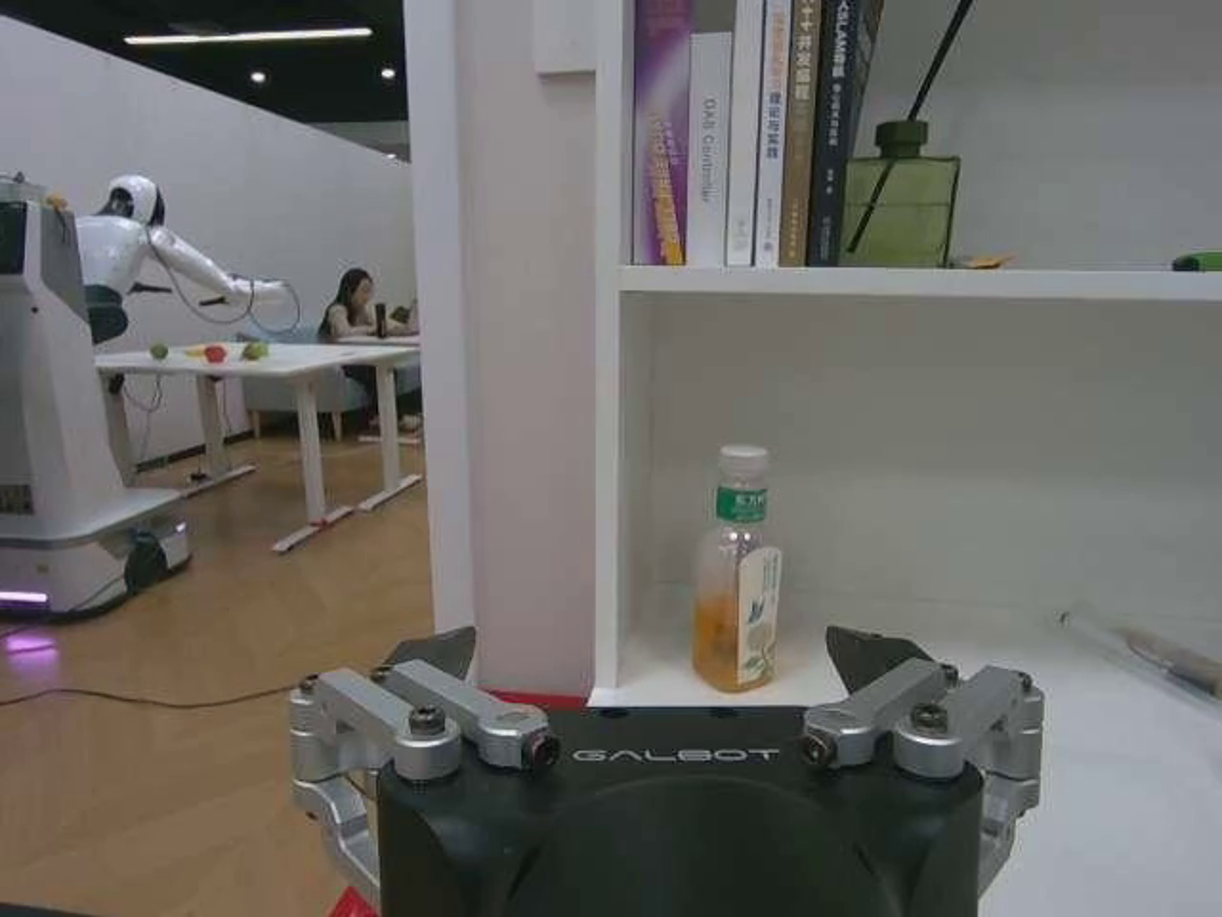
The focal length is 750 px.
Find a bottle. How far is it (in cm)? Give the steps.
Position in the image: (736, 562)
Endpoints: (734, 691), (742, 446)
Span in pixels = √((742 - 734)² + (691 - 446)²) = 245 px
True span ≈ 20.3 cm
Distance = focal length × true span / span in pixels = 750 × 20.3 / 245 = 62.1 cm
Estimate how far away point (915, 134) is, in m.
0.598
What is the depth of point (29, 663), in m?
2.161
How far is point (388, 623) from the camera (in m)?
2.418
